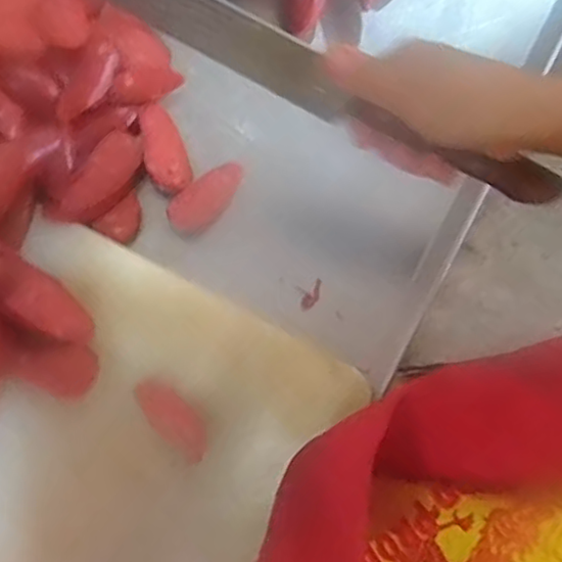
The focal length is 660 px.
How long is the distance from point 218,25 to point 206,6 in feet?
0.04

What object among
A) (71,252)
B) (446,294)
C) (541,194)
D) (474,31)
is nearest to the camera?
(541,194)

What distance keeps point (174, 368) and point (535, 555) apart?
277 millimetres

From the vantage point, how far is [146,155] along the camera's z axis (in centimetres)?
48.8

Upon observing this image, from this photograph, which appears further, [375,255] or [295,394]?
[375,255]

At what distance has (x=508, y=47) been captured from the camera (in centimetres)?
59.9

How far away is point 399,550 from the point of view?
26.5 centimetres

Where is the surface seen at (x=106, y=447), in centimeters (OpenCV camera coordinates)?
(-11.7, 11.1, 43.8)

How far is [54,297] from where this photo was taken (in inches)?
17.38

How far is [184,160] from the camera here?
1.651 ft

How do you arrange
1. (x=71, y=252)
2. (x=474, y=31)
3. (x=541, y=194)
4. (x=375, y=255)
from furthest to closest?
(x=375, y=255)
(x=474, y=31)
(x=71, y=252)
(x=541, y=194)

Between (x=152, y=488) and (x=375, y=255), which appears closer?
(x=152, y=488)

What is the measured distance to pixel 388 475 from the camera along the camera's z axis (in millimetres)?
305

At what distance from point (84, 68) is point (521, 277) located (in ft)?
4.01

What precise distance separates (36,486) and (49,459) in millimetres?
19

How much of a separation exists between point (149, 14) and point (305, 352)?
245 mm

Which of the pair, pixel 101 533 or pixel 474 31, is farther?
pixel 474 31

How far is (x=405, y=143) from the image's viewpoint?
403 mm

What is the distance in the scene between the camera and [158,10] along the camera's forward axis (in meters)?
0.36

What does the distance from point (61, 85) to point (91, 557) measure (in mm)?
334

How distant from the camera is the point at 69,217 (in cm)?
47.0

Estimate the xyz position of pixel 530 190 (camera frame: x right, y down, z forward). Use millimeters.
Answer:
(147, -54, 416)

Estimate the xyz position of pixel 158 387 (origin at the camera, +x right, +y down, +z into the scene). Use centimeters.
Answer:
(-8.4, 7.3, 44.9)
